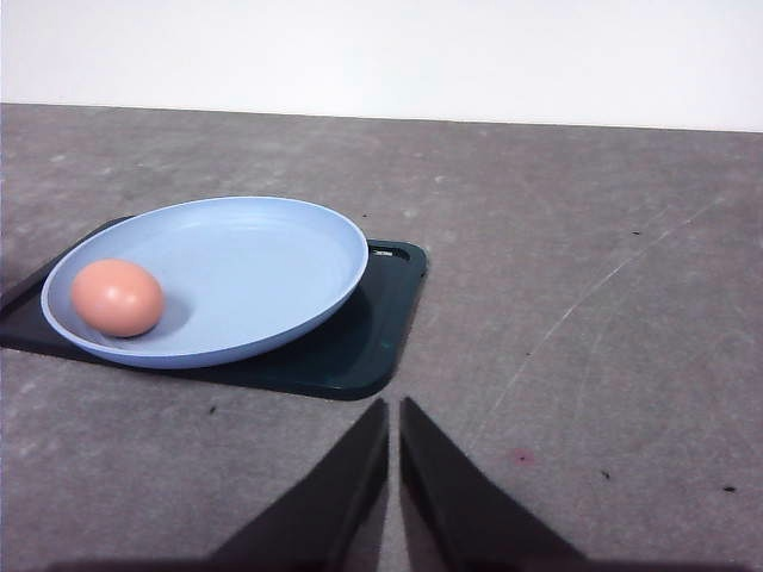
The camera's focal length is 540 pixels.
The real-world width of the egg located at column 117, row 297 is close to five centimetres.
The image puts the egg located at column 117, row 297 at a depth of thirty centimetres.
